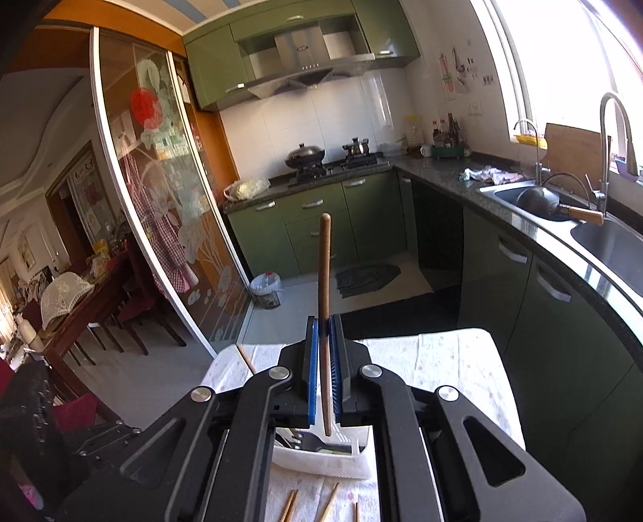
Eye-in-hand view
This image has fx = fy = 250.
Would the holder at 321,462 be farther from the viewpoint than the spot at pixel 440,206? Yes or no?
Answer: No.
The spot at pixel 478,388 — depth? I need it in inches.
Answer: 11.7 inches.
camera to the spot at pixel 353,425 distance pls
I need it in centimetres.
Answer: 6.8 centimetres.
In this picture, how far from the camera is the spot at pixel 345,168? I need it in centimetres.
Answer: 170.5 centimetres.
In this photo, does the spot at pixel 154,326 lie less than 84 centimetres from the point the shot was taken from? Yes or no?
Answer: No.
